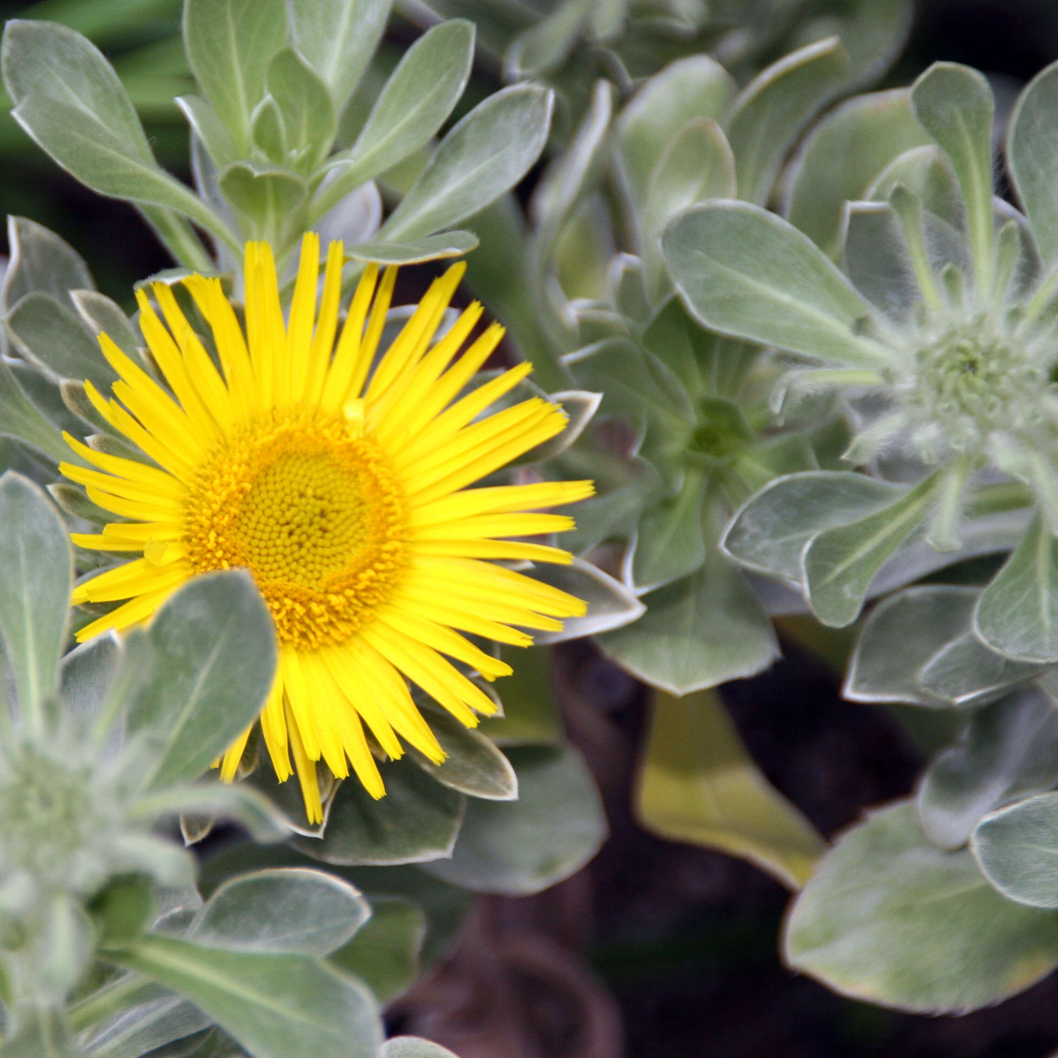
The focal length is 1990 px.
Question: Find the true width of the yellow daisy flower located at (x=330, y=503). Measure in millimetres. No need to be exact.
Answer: 61 millimeters

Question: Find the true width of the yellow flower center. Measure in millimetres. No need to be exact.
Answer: 27 millimeters

